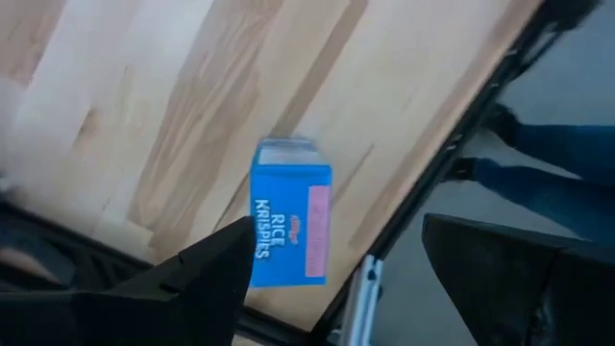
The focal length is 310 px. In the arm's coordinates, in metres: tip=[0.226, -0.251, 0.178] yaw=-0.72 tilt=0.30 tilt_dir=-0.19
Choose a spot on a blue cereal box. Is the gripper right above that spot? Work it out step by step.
Blue cereal box: at (291, 169)
Going straight down, the gripper lands at: (304, 194)
Offset right in the image ≈ -0.006 m
Offset up in the image ≈ 0.013 m
Image right, in the arm's axes = (cos(yaw), sin(yaw)) = (cos(-0.72), sin(-0.72)) = (0.752, -0.659)
Image up, in the arm's axes = (-sin(yaw), cos(yaw)) = (0.659, 0.752)
Move = offset right × image right + offset up × image up = -0.006 × (0.752, -0.659) + 0.013 × (0.659, 0.752) = (0.004, 0.014) m
New position = tip + move = (0.226, -0.251) + (0.004, 0.014) = (0.230, -0.237) m
Length of the move = √(0.004² + 0.014²) = 0.015 m
Lined up (within 0.02 m)? 0.015 < 0.02, so yes
